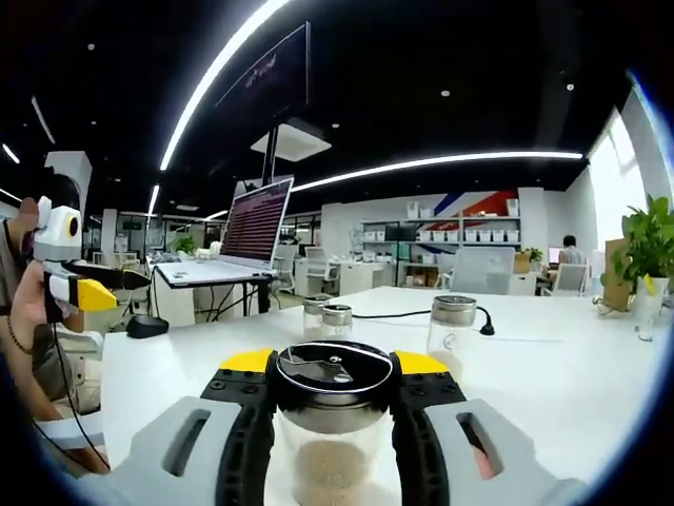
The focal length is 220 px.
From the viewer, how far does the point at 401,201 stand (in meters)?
5.353

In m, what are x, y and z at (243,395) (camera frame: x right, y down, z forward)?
(-0.032, 0.050, 0.061)

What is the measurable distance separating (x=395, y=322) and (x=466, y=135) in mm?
3484

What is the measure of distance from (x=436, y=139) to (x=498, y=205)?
2.411m

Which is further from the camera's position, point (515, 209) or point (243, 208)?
point (515, 209)

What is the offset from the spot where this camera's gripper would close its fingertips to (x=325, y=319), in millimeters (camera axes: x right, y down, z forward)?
(-25, 44, 192)

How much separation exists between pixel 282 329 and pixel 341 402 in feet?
1.397

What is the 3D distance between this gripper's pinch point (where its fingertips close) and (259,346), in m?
0.300

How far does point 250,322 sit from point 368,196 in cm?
546.3

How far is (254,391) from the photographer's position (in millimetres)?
65

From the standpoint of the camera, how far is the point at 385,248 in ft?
16.990

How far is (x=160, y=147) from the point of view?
2638 millimetres

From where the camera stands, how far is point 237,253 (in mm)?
638

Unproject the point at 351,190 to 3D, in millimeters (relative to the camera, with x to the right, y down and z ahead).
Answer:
(408, -1592, 5529)

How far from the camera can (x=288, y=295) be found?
4.280m

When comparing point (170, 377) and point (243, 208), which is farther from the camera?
point (243, 208)

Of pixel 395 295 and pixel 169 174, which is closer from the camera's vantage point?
pixel 395 295

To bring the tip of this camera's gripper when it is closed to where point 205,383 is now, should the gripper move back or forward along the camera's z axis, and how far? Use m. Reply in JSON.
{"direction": "forward", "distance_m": 0.088}

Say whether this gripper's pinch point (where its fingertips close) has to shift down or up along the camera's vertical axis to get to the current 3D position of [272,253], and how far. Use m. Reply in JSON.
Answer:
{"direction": "up", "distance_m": 0.053}

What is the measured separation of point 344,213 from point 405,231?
2.142m

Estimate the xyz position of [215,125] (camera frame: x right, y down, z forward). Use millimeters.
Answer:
(-502, -531, 723)

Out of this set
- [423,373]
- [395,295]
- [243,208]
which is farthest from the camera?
[395,295]

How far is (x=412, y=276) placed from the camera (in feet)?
16.922

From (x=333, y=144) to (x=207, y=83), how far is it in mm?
2208

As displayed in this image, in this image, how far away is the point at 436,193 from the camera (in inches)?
196.68

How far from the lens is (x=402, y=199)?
210.41 inches

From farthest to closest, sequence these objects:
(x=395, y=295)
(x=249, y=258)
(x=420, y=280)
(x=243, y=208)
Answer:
(x=420, y=280), (x=395, y=295), (x=243, y=208), (x=249, y=258)
